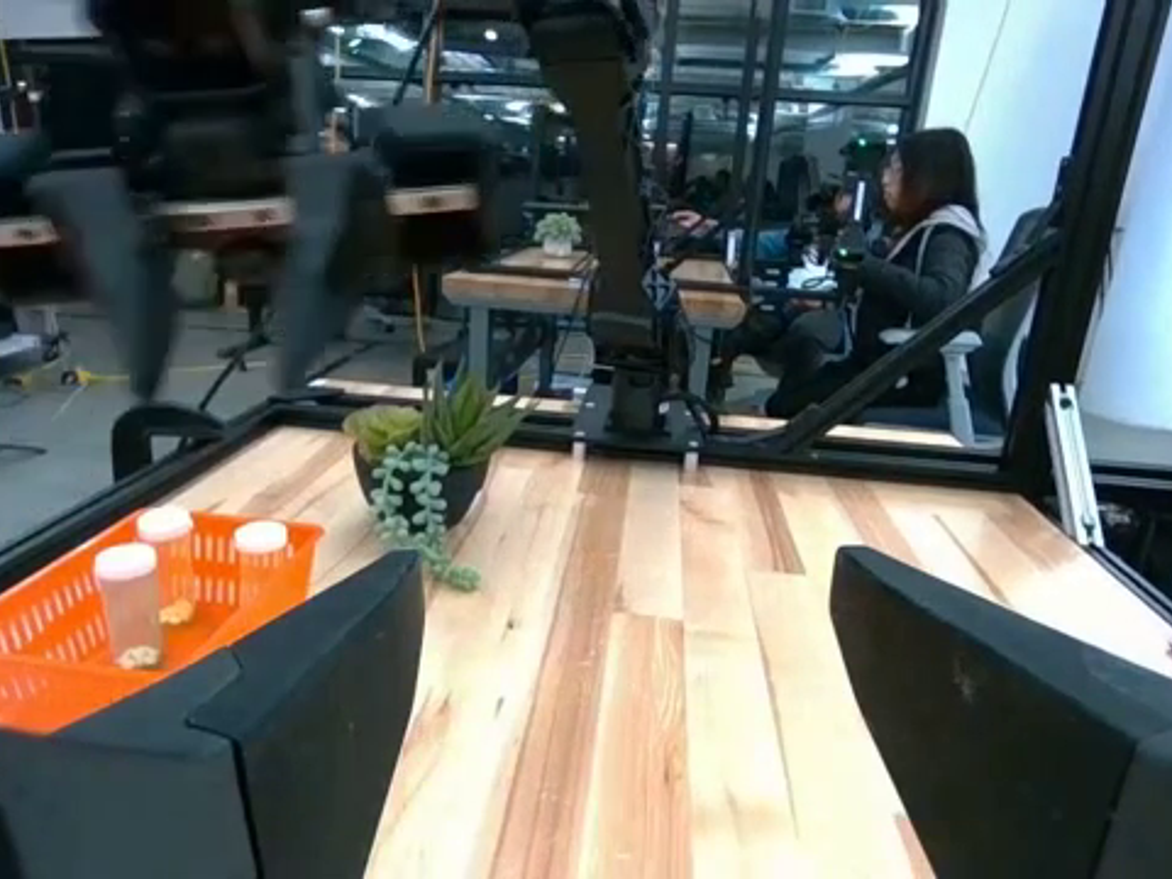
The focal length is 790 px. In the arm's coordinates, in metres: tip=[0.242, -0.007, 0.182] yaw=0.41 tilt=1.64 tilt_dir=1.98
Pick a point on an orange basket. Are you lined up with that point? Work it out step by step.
Orange basket: at (47, 687)
Going straight down, the gripper lands: below the picture
Error right in the picture ≈ -0.213 m
Error up in the picture ≈ 0.185 m
Picture right, in the arm's axes = (cos(yaw), sin(yaw)) = (cos(0.41), sin(0.41)) = (0.917, 0.399)
Picture up, in the arm's axes = (-sin(yaw), cos(yaw)) = (-0.399, 0.917)
Move = error right * picture right + error up * picture up = -0.213 * (0.917, 0.399) + 0.185 * (-0.399, 0.917) = (-0.269, 0.085) m
Goal = tip + move = (0.242, -0.007) + (-0.269, 0.085) = (-0.027, 0.078) m
Length of the move = sqrt((-0.269)^2 + 0.085^2) = 0.282 m
Lined up (within 0.02 m)? 0.282 >= 0.02, so no
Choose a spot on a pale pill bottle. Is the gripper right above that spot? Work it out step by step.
Pale pill bottle: at (128, 562)
Going straight down, the gripper lands: below the picture
Error right in the picture ≈ -0.214 m
Error up in the picture ≈ 0.253 m
Picture right, in the arm's axes = (cos(yaw), sin(yaw)) = (cos(0.41), sin(0.41)) = (0.917, 0.399)
Picture up, in the arm's axes = (-sin(yaw), cos(yaw)) = (-0.399, 0.917)
Move = error right * picture right + error up * picture up = -0.214 * (0.917, 0.399) + 0.253 * (-0.399, 0.917) = (-0.297, 0.147) m
Goal = tip + move = (0.242, -0.007) + (-0.297, 0.147) = (-0.055, 0.140) m
Length of the move = sqrt((-0.297)^2 + 0.147^2) = 0.331 m
Lined up (within 0.02 m)? 0.331 >= 0.02, so no
